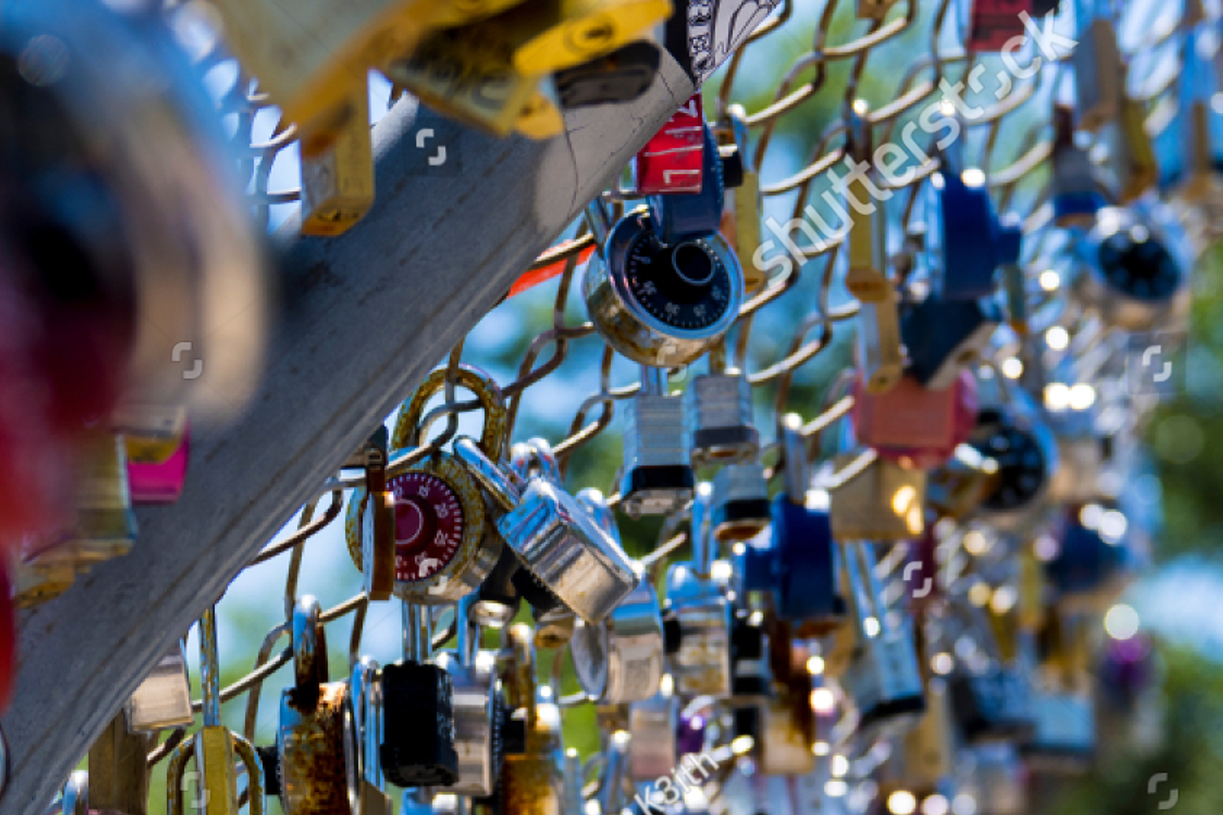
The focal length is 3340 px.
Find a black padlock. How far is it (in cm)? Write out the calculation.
Position in the image: (418, 712)
Opposite edges: (409, 601), (419, 788)
Apparent size = √((419 − 409)² + (788 − 601)²) = 187 px
True size ≈ 5.3 cm
Depth = focal length × true size / apparent size = 3340 × 5.3 / 187 = 94.7 cm
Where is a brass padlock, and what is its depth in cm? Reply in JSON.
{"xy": [315, 735], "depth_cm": 95.5}
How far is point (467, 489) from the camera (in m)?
0.938
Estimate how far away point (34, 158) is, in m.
0.593
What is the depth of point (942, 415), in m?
1.138
